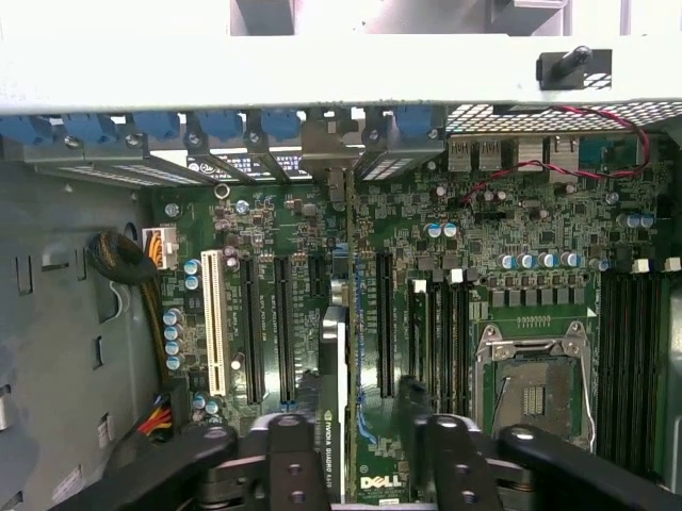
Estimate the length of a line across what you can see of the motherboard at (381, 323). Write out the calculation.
Physical span ≈ 31.4 cm
Endpoints: (167, 342), (666, 299)
Apparent span = √((666 - 167)² + (342 - 299)²) = 501 px
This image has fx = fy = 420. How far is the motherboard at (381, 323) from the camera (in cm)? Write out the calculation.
Depth = focal length · physical span / apparent span = 420 · 31.4 / 501 = 26.3 cm
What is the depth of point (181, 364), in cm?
25.4
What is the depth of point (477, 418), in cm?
26.7
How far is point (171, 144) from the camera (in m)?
0.145
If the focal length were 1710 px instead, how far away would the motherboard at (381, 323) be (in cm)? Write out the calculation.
Depth = focal length · physical span / apparent span = 1710 · 31.4 / 501 = 107.2 cm
